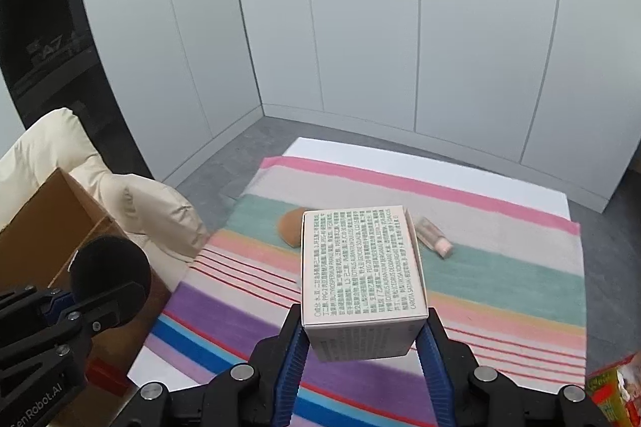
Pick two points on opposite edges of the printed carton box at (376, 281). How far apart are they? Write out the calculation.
Actual span ~ 4.2 cm
Edges: (300, 287), (423, 279)
Span in pixels = sqrt((423 - 300)**2 + (287 - 279)**2) = 123 px
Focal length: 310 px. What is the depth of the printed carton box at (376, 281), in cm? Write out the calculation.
Depth = focal length * actual span / span in pixels = 310 * 4.2 / 123 = 10.6 cm
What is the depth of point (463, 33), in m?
0.86
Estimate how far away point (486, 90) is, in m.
0.98
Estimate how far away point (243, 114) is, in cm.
150.0
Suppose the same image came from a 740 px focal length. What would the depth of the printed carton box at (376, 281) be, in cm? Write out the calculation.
Depth = focal length * actual span / span in pixels = 740 * 4.2 / 123 = 25.3 cm
